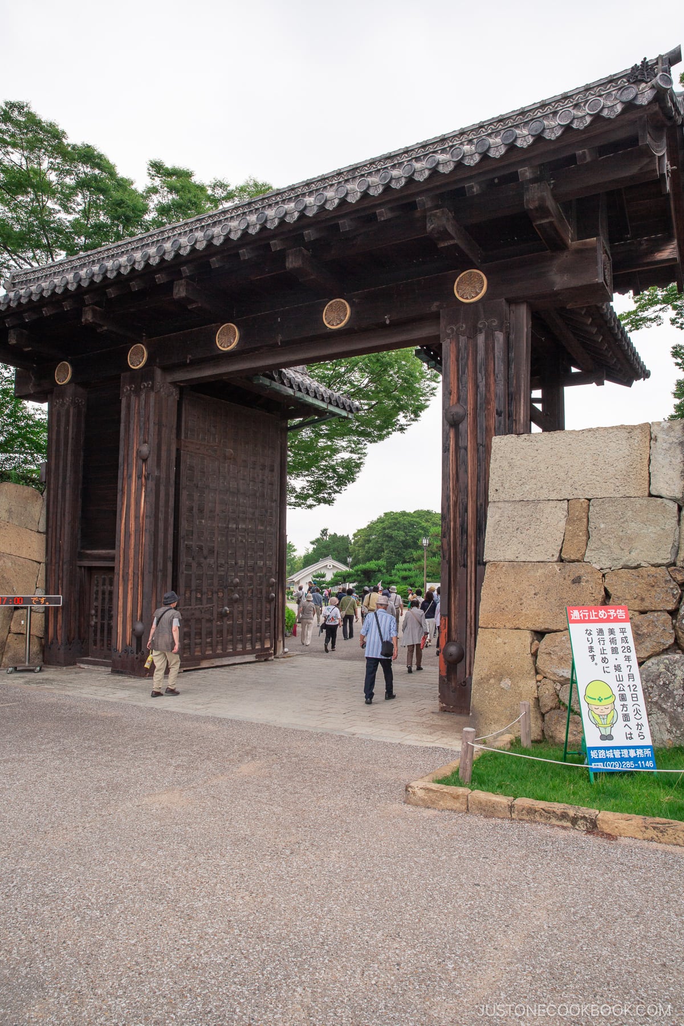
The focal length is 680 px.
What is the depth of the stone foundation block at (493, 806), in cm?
443.0
